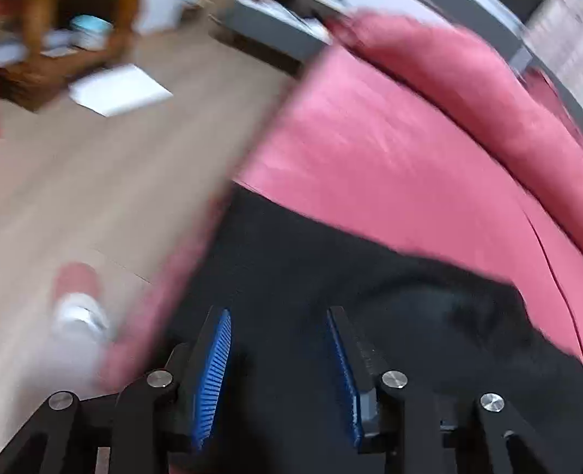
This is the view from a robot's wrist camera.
Input: Is the point at (481, 352) less than 25 inches away from where the picture was taken?
Output: yes
Input: Find the real distance, not the image one, between the point at (90, 301) and the point at (271, 85). Answer in inches. Round it. Tell me briefly.
Output: Best guess: 49 inches.
Input: Tell me the distance between the camera and the point at (90, 301). Answer in inches. Round it. Tell me briefly.
Output: It's 20 inches away.
Input: If you stretched a string from the point at (411, 89) straight to the point at (481, 352), how long would it be? Answer in inches. Round it. Tell me briefly.
Output: That's roughly 25 inches.
